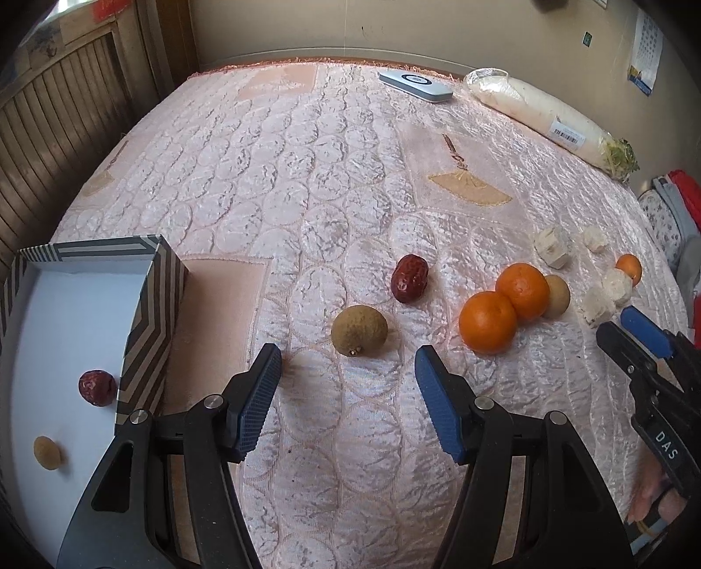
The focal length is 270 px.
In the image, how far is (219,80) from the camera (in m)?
0.315

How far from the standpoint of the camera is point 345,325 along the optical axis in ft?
0.375

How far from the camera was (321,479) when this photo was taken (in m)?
0.098

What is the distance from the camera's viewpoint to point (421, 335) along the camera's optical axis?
0.439 feet

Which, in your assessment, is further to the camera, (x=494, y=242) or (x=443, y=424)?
(x=494, y=242)

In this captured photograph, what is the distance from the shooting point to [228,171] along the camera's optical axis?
188mm

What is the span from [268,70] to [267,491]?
51.0cm

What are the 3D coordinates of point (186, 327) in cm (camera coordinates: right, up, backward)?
(-8.7, -2.3, -12.8)

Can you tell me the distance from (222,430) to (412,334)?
0.327ft

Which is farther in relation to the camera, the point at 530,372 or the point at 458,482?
the point at 530,372

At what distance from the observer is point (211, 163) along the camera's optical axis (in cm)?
19.5

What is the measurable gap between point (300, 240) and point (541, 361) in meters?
0.165

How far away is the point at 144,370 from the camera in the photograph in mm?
95

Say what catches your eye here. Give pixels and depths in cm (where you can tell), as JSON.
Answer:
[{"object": "box", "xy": [149, 307], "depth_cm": 10.3}, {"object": "white chunk", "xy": [617, 285]}]

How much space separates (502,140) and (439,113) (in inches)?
3.24

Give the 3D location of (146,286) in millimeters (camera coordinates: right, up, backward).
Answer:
(-93, 0, -101)

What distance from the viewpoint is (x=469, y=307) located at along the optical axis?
0.123 metres

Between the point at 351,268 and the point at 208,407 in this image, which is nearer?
the point at 208,407
